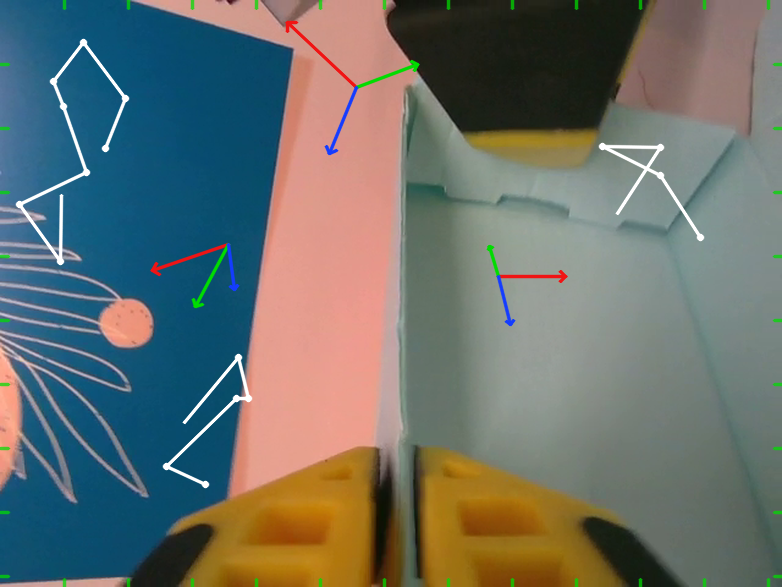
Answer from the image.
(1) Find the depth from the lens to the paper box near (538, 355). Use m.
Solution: 0.161
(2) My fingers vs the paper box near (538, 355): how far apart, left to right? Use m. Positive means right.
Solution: 0.047
